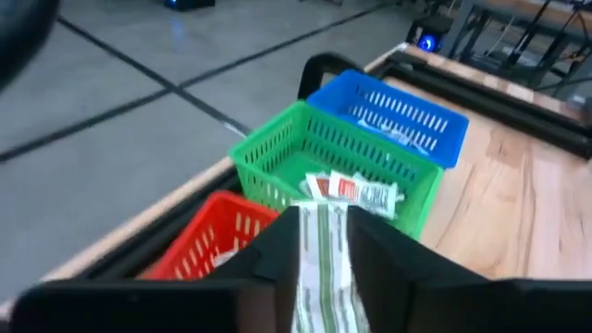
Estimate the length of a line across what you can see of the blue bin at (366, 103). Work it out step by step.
Physical size ≈ 15.3 cm
Opposite edges: (329, 83), (460, 145)
Apparent size = √((460 − 329)² + (145 − 83)²) = 145 px
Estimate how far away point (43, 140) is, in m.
1.465
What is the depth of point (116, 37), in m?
2.386
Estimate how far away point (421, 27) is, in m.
2.027
